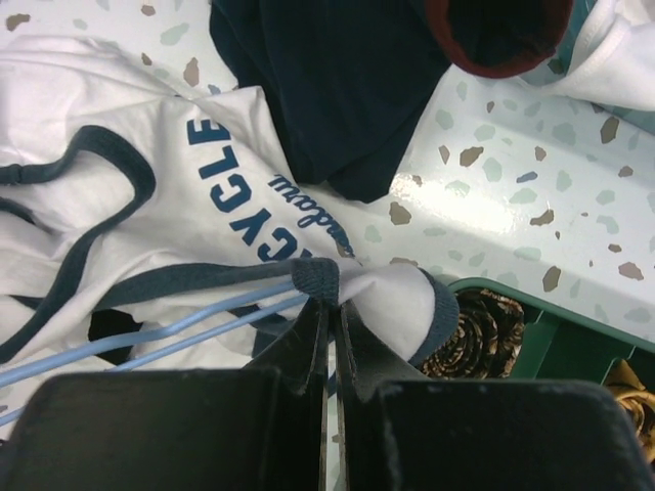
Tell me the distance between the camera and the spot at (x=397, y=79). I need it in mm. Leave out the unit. 230
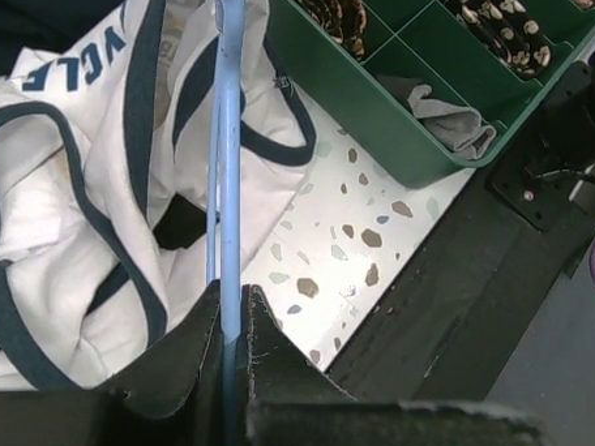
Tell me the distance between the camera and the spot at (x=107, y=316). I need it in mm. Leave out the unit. 296
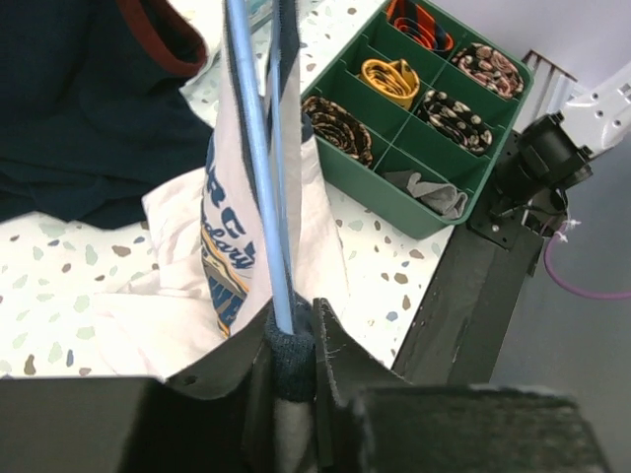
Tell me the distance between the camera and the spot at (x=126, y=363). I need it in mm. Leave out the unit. 347
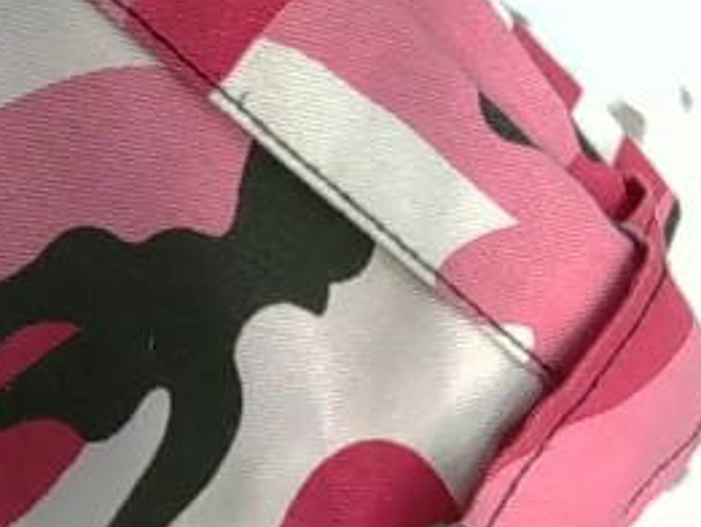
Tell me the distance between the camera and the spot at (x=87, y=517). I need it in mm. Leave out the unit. 147
